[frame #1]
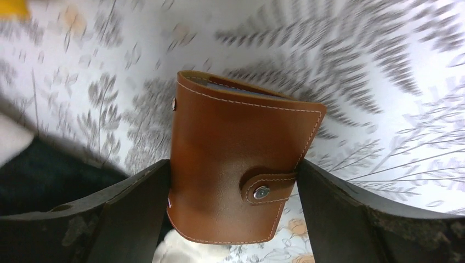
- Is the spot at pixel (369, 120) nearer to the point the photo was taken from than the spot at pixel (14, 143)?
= Yep
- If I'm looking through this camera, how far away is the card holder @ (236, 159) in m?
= 0.115
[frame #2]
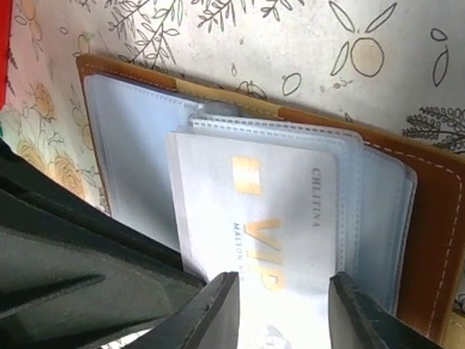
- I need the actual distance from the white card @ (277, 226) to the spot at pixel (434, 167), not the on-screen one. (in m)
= 0.051
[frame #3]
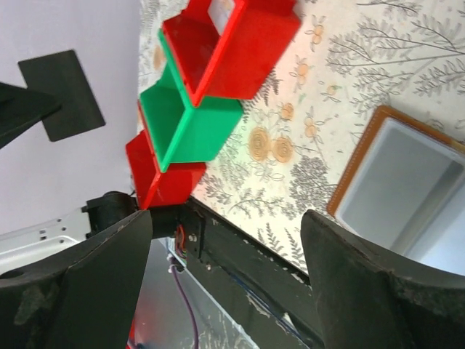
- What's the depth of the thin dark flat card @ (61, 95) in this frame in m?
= 0.298
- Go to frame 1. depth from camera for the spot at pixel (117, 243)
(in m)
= 0.080
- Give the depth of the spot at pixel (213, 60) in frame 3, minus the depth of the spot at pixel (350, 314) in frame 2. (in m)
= 0.190
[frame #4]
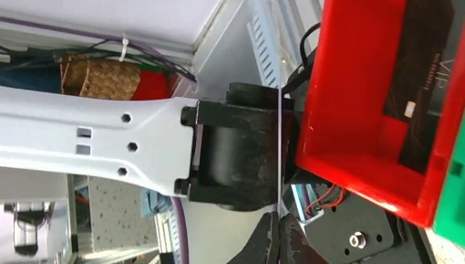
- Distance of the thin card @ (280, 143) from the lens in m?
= 0.256
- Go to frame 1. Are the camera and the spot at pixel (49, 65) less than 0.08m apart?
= Nope
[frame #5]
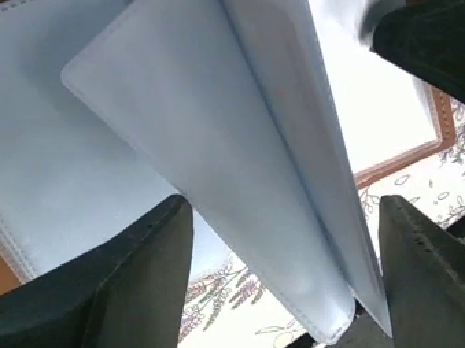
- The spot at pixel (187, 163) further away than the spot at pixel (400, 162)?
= Nope
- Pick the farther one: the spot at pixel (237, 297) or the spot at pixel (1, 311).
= spot at pixel (237, 297)
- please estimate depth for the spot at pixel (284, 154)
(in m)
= 0.156
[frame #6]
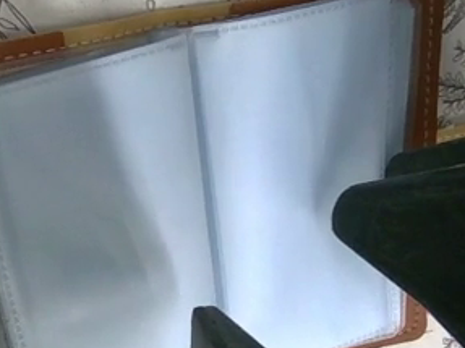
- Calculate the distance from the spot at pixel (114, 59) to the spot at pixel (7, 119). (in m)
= 0.028
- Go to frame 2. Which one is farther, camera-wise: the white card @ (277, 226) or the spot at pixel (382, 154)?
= white card @ (277, 226)
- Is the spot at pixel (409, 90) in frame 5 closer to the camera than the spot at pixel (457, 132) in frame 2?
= Nope
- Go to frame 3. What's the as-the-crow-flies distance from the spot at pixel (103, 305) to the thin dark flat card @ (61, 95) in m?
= 0.267
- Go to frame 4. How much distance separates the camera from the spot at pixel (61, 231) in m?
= 2.226
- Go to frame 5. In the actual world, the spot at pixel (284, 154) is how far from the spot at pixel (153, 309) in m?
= 0.064
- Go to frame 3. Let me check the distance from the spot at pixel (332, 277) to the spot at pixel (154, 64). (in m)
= 0.623
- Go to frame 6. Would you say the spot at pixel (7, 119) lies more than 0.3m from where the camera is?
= Nope
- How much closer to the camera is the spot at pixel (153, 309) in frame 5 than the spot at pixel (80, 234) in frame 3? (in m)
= 0.348
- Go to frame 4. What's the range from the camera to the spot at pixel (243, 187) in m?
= 0.260
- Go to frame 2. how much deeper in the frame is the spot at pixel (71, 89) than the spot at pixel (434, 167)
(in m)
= 0.123
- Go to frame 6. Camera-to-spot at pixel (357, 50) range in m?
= 0.183
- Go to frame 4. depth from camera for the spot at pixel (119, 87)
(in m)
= 0.655
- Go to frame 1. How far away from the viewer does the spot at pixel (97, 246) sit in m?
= 0.069
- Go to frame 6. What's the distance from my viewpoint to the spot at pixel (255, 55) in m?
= 0.169
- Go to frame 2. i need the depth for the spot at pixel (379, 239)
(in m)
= 0.129
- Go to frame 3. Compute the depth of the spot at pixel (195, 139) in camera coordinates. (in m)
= 0.392
